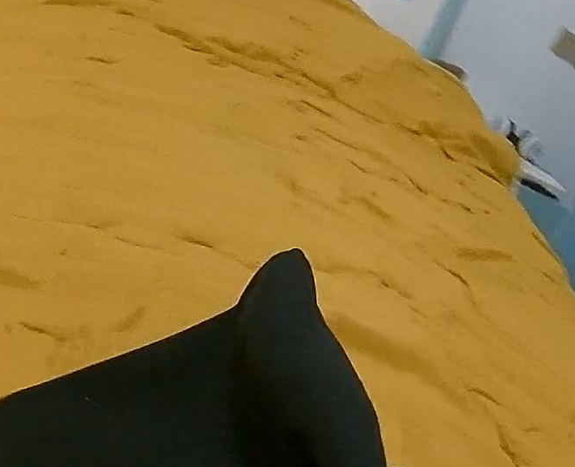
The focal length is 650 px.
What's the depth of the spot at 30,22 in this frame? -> Roughly 0.957 m from the viewpoint.
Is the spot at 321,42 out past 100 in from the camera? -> no
